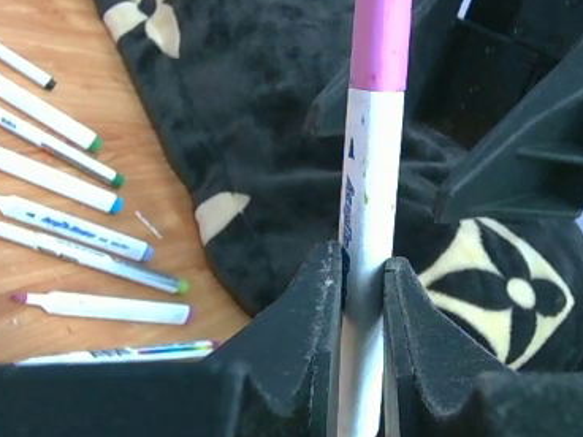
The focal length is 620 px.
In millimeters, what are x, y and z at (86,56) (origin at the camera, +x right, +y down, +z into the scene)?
(-174, -139, 546)

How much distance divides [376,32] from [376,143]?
0.023 m

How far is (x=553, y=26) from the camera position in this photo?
22.7 centimetres

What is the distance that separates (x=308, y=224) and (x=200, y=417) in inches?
15.43

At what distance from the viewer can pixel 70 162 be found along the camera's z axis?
0.440 m

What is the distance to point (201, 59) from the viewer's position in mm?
521

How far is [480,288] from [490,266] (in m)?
0.018

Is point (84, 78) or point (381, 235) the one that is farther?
point (84, 78)

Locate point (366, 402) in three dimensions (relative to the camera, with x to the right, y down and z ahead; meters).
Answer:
(0.018, 0.045, 0.151)

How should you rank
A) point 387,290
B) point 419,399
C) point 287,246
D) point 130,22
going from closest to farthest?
point 419,399, point 387,290, point 287,246, point 130,22

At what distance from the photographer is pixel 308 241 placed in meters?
0.426

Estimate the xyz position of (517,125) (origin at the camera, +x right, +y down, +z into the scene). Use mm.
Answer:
(72, -29, 189)

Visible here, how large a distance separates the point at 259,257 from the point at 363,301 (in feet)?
1.002

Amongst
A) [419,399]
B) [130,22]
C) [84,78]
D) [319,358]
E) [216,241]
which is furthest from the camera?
[130,22]

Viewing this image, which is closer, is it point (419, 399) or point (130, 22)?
point (419, 399)

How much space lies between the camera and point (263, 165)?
46.2 centimetres

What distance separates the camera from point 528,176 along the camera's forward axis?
0.210 metres

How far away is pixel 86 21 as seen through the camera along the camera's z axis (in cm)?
58.4

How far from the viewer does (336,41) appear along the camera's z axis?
478mm

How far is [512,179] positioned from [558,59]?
61 mm

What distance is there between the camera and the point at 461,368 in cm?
7.9

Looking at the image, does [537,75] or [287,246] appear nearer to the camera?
[537,75]

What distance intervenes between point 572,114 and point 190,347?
27.1 centimetres
